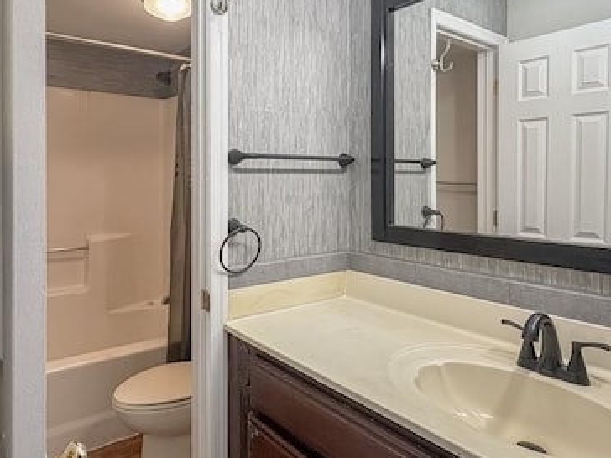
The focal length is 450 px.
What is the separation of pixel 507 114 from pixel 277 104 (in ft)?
2.34

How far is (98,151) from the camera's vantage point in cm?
301

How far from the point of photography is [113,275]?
10.2 feet

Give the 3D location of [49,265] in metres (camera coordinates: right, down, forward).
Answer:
(-1.69, 0.23, 2.88)

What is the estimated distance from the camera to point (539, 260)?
1.30 metres

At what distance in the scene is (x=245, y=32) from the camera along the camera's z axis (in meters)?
1.40

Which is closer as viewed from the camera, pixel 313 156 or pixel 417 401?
pixel 417 401

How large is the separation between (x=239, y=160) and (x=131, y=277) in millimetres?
2145

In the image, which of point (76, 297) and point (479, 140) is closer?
point (479, 140)

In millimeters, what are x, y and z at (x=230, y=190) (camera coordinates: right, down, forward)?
(-245, -130, 1434)

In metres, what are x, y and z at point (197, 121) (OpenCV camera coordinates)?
(-0.34, -0.34, 1.37)

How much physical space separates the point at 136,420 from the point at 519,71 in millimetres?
1862

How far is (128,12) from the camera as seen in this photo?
7.81 feet

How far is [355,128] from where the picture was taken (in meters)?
1.77

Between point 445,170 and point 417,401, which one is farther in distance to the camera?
point 445,170

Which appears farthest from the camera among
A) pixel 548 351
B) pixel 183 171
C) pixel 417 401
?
pixel 183 171

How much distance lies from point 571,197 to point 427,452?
0.77m

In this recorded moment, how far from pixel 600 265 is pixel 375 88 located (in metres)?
0.90

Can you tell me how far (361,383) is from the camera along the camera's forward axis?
3.48 feet

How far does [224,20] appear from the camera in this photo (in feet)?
4.37

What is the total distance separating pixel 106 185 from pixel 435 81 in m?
2.42

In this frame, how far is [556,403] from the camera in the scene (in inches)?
44.7

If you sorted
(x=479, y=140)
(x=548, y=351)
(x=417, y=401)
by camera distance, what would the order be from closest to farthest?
(x=417, y=401)
(x=548, y=351)
(x=479, y=140)
